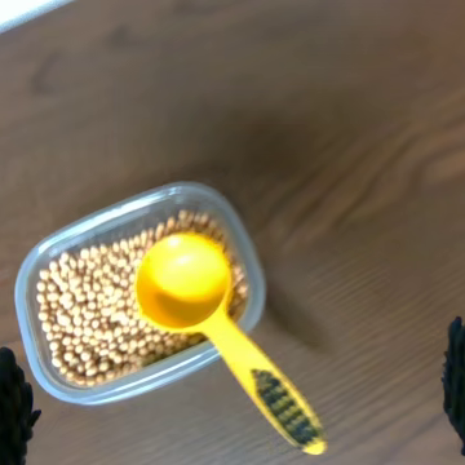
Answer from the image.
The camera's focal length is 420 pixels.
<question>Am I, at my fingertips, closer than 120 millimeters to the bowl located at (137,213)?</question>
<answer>No.</answer>
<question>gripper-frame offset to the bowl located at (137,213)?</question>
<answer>59 millimeters to the left / 40 millimeters down / 199 millimeters forward.</answer>
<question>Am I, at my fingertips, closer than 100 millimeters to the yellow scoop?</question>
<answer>No.</answer>
